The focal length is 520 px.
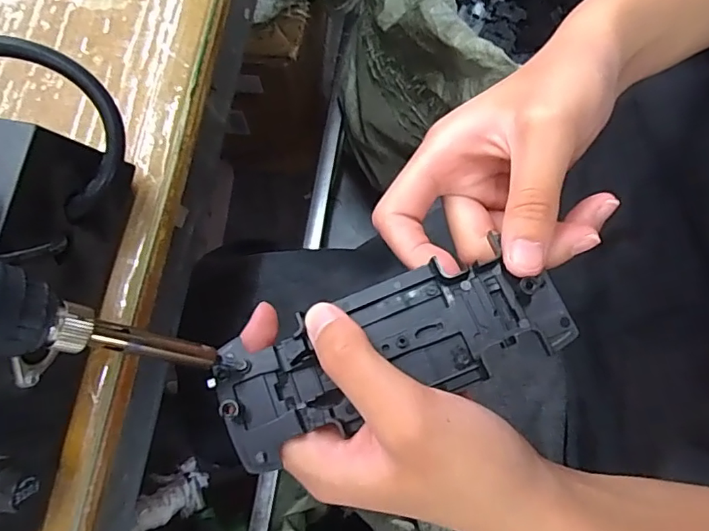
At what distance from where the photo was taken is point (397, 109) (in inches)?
28.73

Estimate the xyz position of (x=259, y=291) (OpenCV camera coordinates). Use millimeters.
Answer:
(-77, 21, 419)

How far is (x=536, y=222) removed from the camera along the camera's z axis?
185 mm

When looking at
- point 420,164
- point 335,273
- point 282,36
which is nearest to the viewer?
point 420,164

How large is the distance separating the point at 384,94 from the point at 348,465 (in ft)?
2.12

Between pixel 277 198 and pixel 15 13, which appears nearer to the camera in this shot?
pixel 15 13

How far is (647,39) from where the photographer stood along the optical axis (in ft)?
0.74

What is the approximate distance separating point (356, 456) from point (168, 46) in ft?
0.59

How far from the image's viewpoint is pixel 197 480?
27.49 inches

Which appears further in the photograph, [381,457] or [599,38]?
[599,38]

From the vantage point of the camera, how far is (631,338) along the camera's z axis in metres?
0.35

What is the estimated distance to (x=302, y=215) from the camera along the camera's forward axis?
1075mm

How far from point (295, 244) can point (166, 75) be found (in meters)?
0.88

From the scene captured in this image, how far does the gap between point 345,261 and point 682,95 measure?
0.860ft

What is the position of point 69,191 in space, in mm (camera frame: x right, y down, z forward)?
(-91, -23, 165)

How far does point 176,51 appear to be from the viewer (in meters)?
0.22

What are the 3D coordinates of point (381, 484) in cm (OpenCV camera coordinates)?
(0.9, 7.1, 16.9)

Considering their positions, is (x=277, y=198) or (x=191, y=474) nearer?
(x=191, y=474)

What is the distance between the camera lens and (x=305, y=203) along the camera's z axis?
42.29 inches

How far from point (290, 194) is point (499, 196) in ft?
2.85

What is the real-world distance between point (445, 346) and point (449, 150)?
0.08 meters

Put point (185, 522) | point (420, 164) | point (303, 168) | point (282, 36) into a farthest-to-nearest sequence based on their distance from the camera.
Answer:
point (303, 168), point (282, 36), point (185, 522), point (420, 164)

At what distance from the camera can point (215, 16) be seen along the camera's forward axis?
228 millimetres
